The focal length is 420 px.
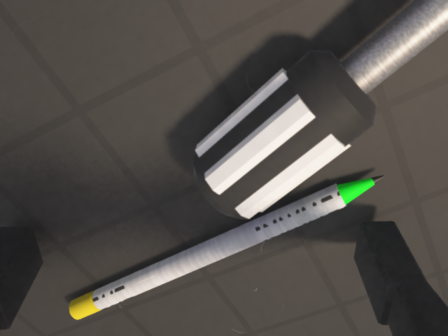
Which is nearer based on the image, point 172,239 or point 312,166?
point 312,166

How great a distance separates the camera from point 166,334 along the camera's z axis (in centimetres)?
16.2

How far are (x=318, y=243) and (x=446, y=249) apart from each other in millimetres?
43

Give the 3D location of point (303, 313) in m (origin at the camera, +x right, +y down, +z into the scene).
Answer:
(0.029, 0.054, 0.156)

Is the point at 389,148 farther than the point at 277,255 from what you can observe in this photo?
No

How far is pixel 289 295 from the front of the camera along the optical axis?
0.15 metres

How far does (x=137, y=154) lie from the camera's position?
117 millimetres

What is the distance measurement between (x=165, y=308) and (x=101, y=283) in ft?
0.08

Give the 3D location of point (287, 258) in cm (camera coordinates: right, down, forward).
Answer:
(2.1, 3.0, 14.1)

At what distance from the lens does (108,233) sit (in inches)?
5.24

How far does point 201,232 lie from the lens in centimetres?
13.4

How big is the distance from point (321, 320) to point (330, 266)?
1.13 inches

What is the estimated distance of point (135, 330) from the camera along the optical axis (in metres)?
0.16

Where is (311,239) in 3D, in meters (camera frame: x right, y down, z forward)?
(0.028, 0.023, 0.136)

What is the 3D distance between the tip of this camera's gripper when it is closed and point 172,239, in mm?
11

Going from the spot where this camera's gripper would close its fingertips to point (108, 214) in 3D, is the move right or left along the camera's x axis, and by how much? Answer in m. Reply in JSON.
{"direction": "left", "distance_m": 0.027}

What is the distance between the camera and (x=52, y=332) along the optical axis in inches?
6.32

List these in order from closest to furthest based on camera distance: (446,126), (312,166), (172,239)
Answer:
1. (312,166)
2. (446,126)
3. (172,239)

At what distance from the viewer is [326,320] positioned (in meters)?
0.16

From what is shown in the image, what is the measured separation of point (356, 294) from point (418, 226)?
0.04 meters

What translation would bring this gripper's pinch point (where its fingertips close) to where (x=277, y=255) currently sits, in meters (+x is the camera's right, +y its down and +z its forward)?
(0.026, 0.006, 0.012)

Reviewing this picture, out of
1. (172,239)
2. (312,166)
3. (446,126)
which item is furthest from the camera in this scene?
(172,239)

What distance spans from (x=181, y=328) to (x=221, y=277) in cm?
3.1

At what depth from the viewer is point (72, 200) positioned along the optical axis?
0.413 ft

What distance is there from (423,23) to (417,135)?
40mm
